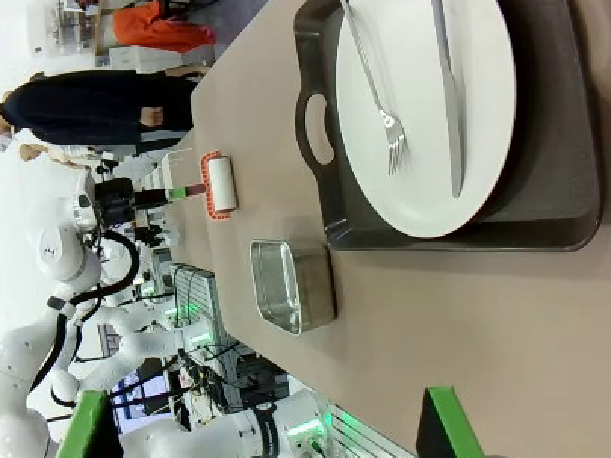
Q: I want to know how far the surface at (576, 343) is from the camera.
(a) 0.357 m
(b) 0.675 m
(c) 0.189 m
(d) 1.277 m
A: a
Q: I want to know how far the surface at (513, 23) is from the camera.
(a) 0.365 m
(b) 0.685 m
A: a
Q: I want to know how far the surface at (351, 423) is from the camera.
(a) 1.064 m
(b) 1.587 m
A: a
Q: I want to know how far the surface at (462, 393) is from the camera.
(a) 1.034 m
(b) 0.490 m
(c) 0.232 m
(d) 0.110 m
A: b
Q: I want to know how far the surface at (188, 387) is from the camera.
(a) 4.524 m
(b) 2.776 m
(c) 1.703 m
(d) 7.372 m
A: b
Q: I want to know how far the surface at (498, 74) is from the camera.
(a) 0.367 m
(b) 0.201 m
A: a
